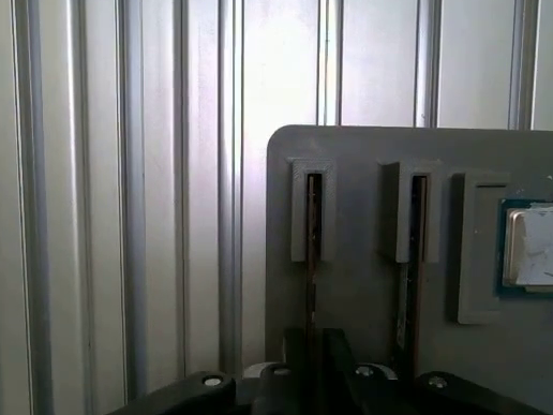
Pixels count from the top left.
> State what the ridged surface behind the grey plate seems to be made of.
It seems to be made of metal, probably aluminium.
> the depth at the ram located at (312, 240)? Answer in millimetres. No need to be exact. Say it as you would aloud.
one hundred fifty-three millimetres
> Distance of the square silver CPU chip located at (546, 247) from the lens? Answer in millimetres. No need to be exact. Say it as you would aloud.
one hundred fifty-three millimetres
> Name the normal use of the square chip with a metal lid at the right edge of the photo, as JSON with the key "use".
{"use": "processing instructions in a computer"}
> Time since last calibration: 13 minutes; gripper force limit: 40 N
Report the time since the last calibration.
The last calibration was 13 minutes ago.
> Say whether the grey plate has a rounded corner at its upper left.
Yes, it does.
> Depth of pixel (118, 288) minus depth of pixel (280, 371)? Answer in millimetres. No need to be exact. Say it as you would aloud.
fifty-five millimetres
> Find out if the grey holder plate located at (359, 171) is farther than 300 millimetres from the camera
no
